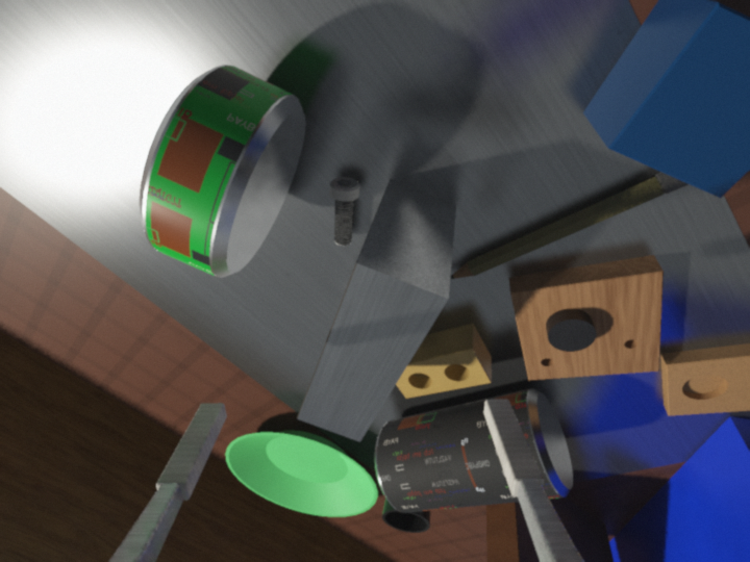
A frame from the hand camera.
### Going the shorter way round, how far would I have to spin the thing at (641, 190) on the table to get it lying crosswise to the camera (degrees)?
about 37 deg

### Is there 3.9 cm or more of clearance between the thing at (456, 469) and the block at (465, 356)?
no

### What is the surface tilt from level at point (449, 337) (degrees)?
about 90 deg

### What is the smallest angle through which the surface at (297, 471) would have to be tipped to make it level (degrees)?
about 1 deg

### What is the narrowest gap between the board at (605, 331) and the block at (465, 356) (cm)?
about 2.1 cm

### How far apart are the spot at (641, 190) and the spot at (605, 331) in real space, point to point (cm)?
about 8.1 cm

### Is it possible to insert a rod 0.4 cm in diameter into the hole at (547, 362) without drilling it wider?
yes

